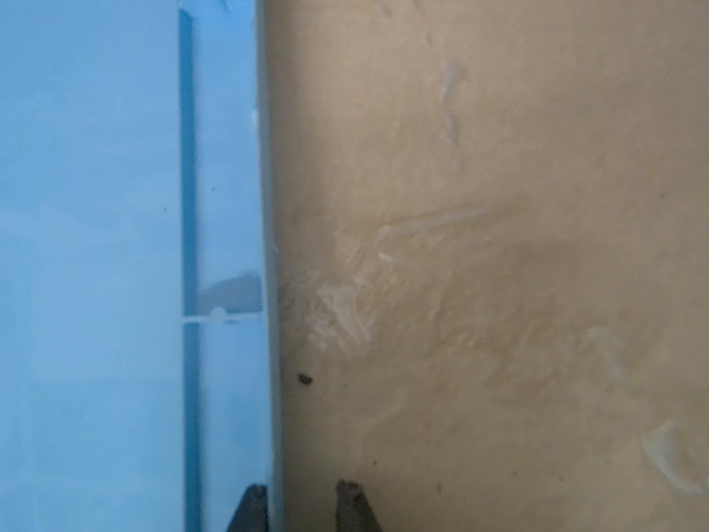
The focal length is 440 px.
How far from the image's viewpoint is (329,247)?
0.106 metres

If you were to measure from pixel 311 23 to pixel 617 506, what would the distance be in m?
0.122

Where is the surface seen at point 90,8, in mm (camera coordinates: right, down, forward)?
(-72, -65, 112)

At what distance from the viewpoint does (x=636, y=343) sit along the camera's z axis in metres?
0.099

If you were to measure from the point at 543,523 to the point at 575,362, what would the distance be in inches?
1.25

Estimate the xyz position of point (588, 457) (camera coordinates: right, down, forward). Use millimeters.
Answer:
(47, 37, 97)

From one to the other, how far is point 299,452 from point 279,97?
0.081 metres

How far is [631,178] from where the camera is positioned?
10.2 cm

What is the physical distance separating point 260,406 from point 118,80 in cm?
8.6

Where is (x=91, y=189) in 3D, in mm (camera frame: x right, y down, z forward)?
(-68, -18, 106)

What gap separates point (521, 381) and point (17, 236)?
0.417ft

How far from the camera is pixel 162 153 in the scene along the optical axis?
10.5 centimetres

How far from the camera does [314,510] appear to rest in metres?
0.100

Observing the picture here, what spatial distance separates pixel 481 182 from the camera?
0.105m

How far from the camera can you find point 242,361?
99 millimetres

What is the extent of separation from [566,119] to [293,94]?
63 mm

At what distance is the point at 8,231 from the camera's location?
0.349ft

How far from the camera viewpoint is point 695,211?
0.101 meters
